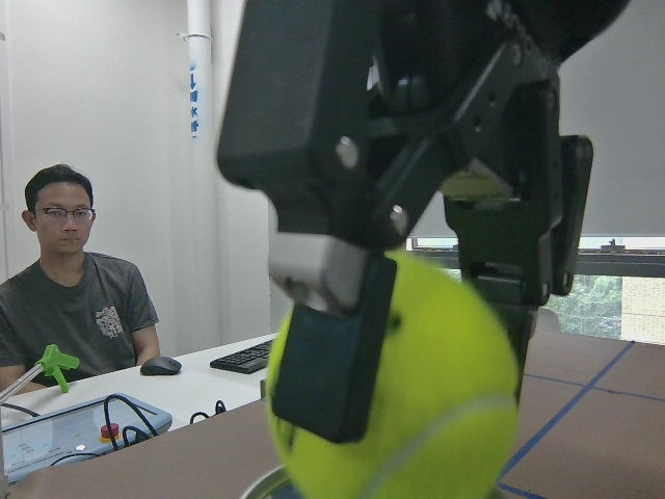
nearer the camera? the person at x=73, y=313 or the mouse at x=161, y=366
The mouse, by the look of it.
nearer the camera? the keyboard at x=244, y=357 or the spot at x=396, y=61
The spot at x=396, y=61, by the look of it.
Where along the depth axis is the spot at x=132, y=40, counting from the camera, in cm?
249.7 cm.
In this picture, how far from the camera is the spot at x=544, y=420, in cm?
That's 69.2 cm.
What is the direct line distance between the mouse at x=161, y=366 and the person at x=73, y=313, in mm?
Close to 409 mm.
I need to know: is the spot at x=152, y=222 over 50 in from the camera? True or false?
True.
